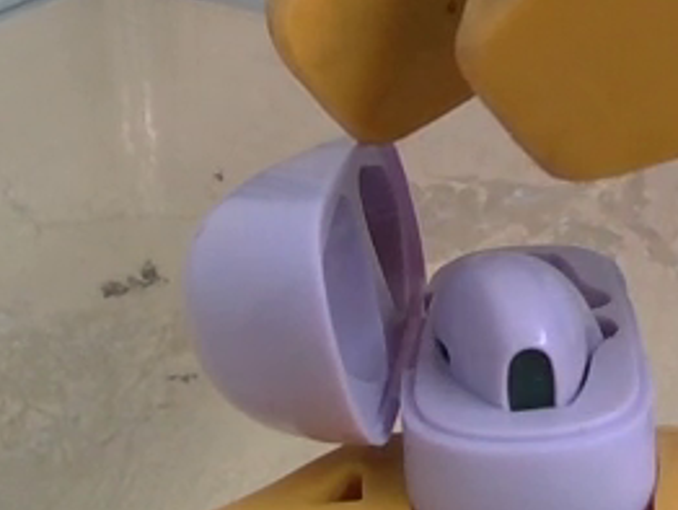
[request] Estimate the distance between the camera and the purple charging case @ (521, 498). Use inches. Leave out the unit.
[reply] 2.9
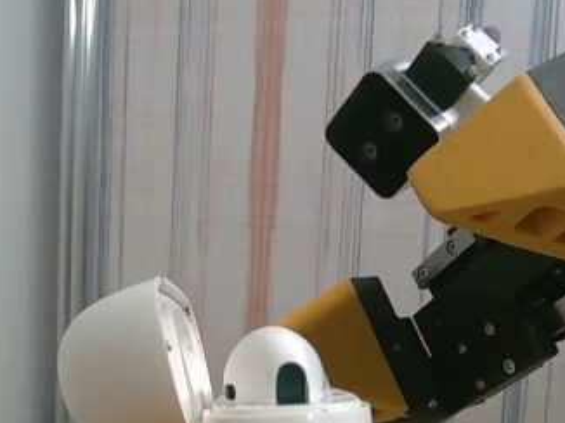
[request] Estimate the distance between the camera and the spot at (85, 382). Use inches. Leave out the unit.
[reply] 3.4
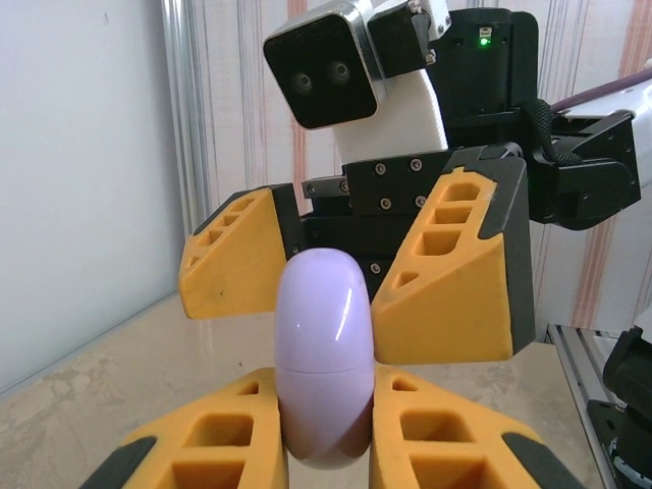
[request] Estimate the distance between the camera and the case @ (324, 346). Use inches. Leave out the unit.
[reply] 2.8
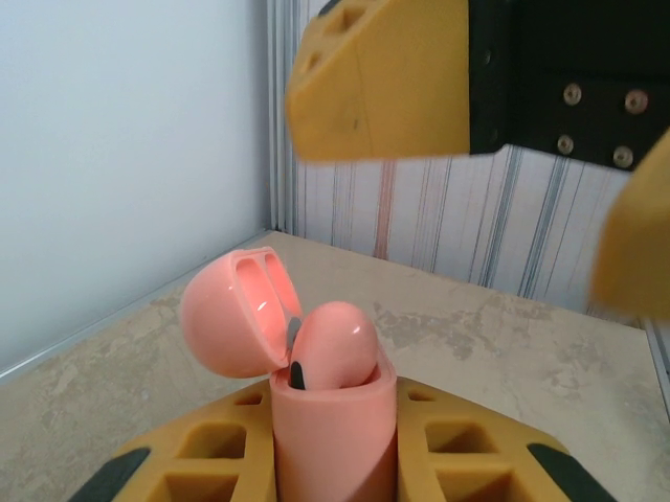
[request] Estimate the distance between the camera and the coral charging case @ (333, 429). Use inches. Leave out the unit.
[reply] 2.3
